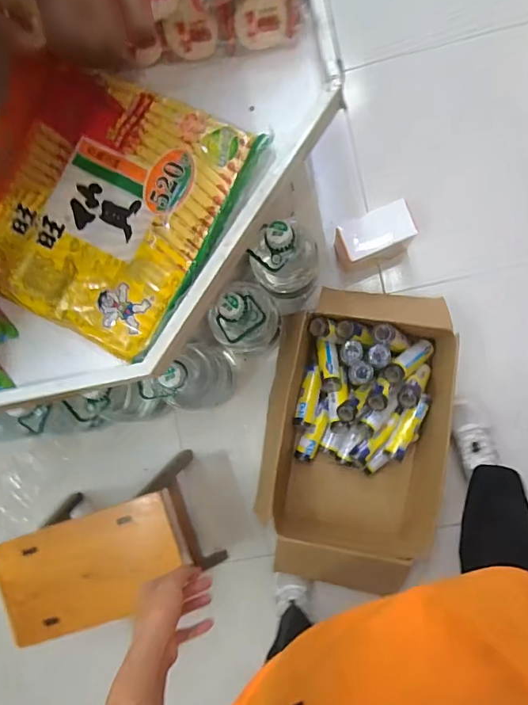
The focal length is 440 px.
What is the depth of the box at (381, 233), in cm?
108.3
